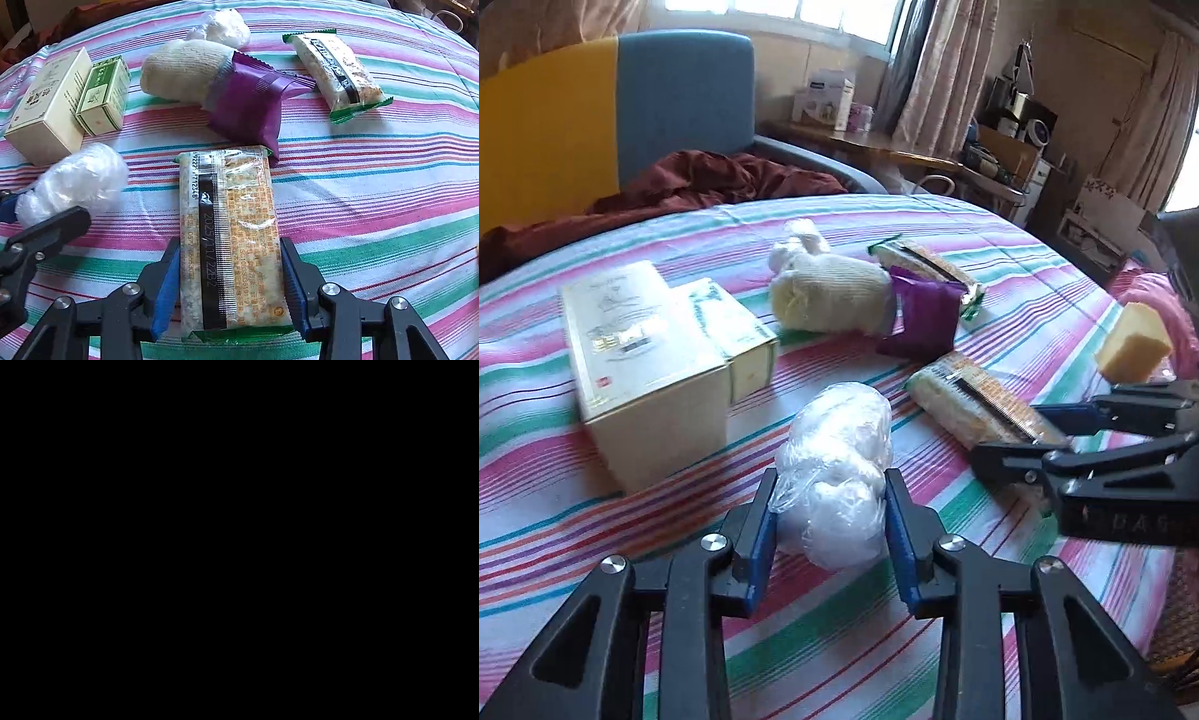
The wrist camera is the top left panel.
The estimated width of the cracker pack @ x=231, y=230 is 1.8 inches.
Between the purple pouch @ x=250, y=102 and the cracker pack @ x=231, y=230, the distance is 2.9 inches.
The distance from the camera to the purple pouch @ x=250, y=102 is 5.3 inches.
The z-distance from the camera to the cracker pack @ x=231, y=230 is 4.3 inches.
